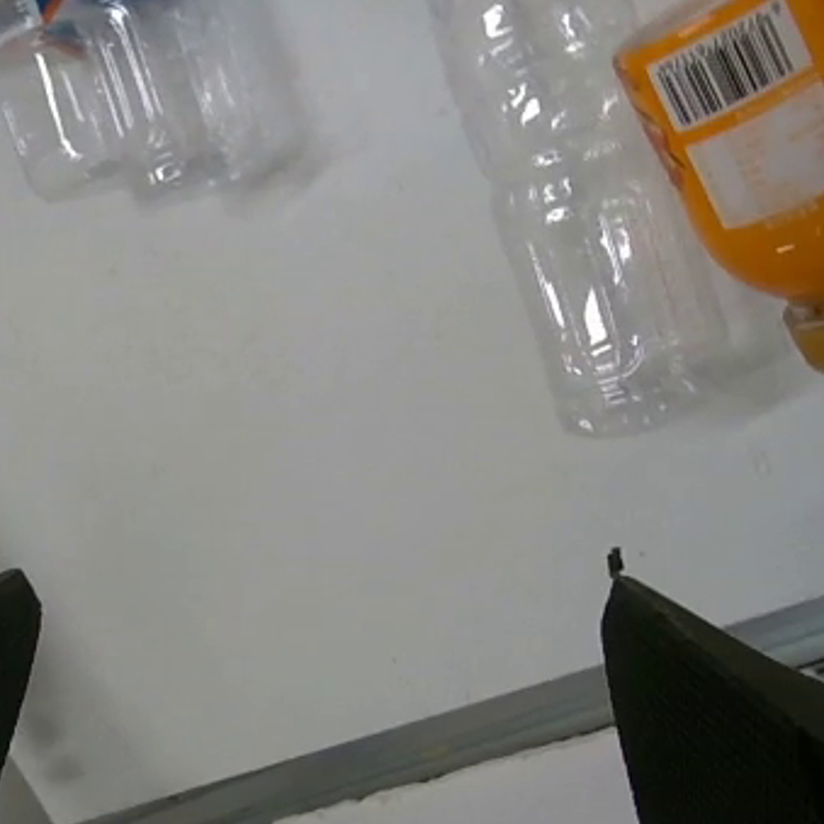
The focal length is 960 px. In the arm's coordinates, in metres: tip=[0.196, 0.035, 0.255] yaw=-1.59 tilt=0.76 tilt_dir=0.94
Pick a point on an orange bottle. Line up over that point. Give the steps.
Orange bottle: at (764, 91)
Going straight down, the gripper lands at: (782, 266)
Gap right in the image ≈ 0.003 m
Gap up in the image ≈ 0.060 m
Image right, in the arm's axes = (cos(yaw), sin(yaw)) = (cos(-1.59), sin(-1.59)) = (-0.019, -1.000)
Image up, in the arm's axes = (-sin(yaw), cos(yaw)) = (1.000, -0.019)
Move = gap right * image right + gap up * image up = 0.003 * (-0.019, -1.000) + 0.060 * (1.000, -0.019) = (0.060, -0.004) m
Goal = tip + move = (0.196, 0.035) + (0.060, -0.004) = (0.256, 0.031) m
Length of the move = sqrt(0.060^2 + (-0.004)^2) = 0.060 m
Lined up before the move (within 0.02 m)? 0.060 >= 0.02, so no
